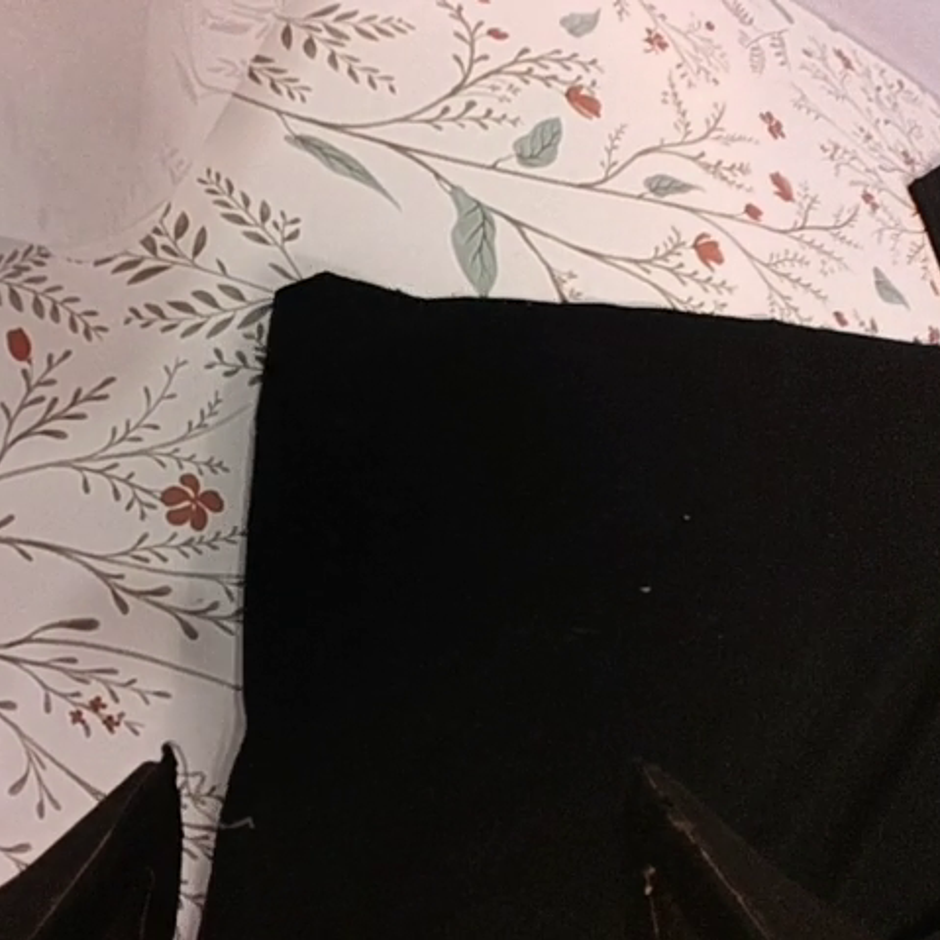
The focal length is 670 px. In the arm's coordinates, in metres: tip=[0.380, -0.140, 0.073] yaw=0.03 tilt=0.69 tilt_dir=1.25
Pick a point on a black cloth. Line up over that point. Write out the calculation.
Black cloth: at (572, 540)
Going straight down, the gripper lands at: (326, 720)
Offset right in the image ~ 0.070 m
Offset up in the image ~ 0.047 m
Image right, in the arm's axes = (cos(yaw), sin(yaw)) = (cos(0.03), sin(0.03)) = (1.000, 0.030)
Image up, in the arm's axes = (-sin(yaw), cos(yaw)) = (-0.030, 1.000)
Move = offset right * image right + offset up * image up = 0.070 * (1.000, 0.030) + 0.047 * (-0.030, 1.000) = (0.069, 0.049) m
Target = tip + move = (0.380, -0.140) + (0.069, 0.049) = (0.449, -0.091) m
Length of the move = sqrt(0.069**2 + 0.049**2) = 0.085 m
Already lined up (within 0.02 m)? 0.085 >= 0.02, so no
